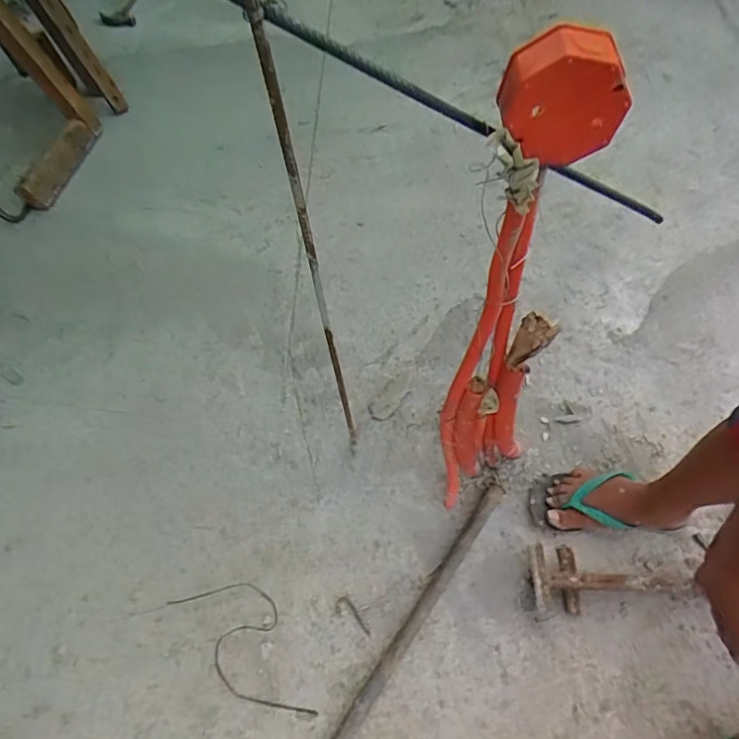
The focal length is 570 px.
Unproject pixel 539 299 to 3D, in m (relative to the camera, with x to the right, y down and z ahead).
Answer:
(0.385, -0.158, 1.287)

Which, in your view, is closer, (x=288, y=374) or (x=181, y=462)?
(x=181, y=462)

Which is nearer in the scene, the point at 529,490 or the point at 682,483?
the point at 682,483

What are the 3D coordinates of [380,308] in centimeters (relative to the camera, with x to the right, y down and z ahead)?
(2.6, -14.0, 130.8)

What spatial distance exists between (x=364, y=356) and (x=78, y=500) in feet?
2.061

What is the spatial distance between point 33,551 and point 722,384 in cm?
135.9

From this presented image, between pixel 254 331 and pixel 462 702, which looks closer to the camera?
pixel 462 702

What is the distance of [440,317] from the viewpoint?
4.249 ft

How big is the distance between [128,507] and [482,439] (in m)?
0.659

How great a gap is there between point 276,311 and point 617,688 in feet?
3.263

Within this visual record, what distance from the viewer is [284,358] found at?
1.269 m

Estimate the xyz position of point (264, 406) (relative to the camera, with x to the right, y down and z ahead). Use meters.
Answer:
(-0.218, 0.078, 1.186)

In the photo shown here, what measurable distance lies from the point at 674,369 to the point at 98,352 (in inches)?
49.91

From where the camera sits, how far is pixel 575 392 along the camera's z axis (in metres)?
1.147

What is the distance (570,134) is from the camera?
19.72 inches

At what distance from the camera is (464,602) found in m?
0.943

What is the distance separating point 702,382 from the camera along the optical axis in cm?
115.0

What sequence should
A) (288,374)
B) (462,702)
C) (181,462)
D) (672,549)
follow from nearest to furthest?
1. (462,702)
2. (672,549)
3. (181,462)
4. (288,374)

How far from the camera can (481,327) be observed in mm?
708

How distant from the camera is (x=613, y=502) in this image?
94.7 centimetres

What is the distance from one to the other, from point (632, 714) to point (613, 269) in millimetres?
905

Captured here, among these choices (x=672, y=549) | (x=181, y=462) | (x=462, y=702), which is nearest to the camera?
(x=462, y=702)

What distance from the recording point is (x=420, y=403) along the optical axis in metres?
1.164
